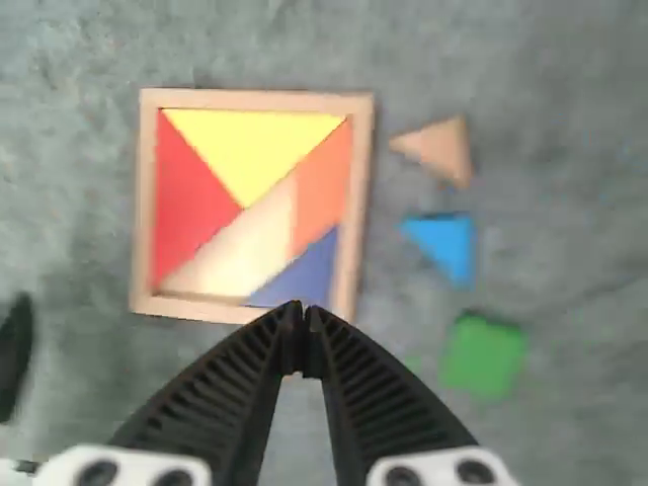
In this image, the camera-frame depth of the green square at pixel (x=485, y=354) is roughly 23.4cm.
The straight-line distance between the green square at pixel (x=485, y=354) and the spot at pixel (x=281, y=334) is 15.6cm.
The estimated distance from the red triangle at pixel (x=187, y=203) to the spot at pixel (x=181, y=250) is 2.6cm.
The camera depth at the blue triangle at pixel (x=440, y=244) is 22.9cm.
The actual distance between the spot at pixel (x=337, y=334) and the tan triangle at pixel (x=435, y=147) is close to 14.0cm.
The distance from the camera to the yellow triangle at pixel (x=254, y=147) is 23.4cm.
